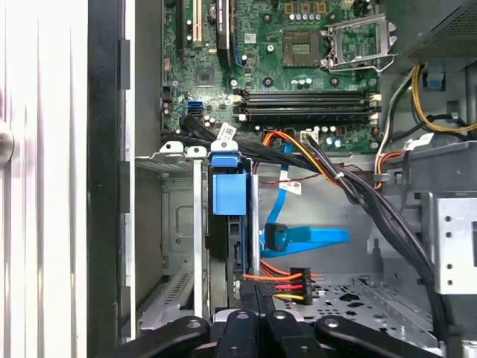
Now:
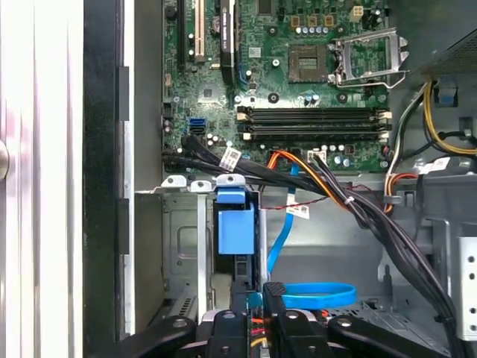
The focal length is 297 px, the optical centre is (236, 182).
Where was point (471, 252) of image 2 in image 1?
[448, 212]
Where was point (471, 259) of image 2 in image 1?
[448, 219]
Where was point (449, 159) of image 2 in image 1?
[433, 134]
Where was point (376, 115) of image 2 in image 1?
[366, 98]
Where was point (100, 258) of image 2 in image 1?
[103, 215]
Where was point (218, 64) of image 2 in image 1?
[214, 49]
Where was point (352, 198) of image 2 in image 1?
[342, 173]
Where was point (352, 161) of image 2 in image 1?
[344, 142]
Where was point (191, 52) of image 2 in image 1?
[189, 38]
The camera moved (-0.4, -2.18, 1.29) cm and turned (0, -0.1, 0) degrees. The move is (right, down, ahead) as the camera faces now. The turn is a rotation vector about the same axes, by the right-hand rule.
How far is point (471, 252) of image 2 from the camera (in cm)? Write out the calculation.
In image 1: (448, 212)
Lens distortion: small
Without the rotation = (448, 212) rotated by (0, 0.1, 0) degrees = (449, 212)
Parallax in y = 212 - 252 = -40 px
Pixels from centre = 212 - 182 = 30 px
Depth = (focal length · move down - pixels from centre · move ahead) / parallax = (297 · (-2.18) - 30 · 1.29) / (-40) = (-647.46 - 38.7) / (-40) = -686.16 / (-40) = 17.2 cm
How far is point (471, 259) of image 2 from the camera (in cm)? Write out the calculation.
In image 1: (448, 219)
Lens distortion: small
Without the rotation = (448, 219) rotated by (0, 0.1, 0) degrees = (449, 219)
Parallax in y = 219 - 259 = -40 px
Pixels from centre = 219 - 182 = 37 px
Depth = (focal length · move down - pixels from centre · move ahead) / parallax = (297 · (-2.18) - 37 · 1.29) / (-40) = (-647.46 - 47.73) / (-40) = -695.19 / (-40) = 17.4 cm
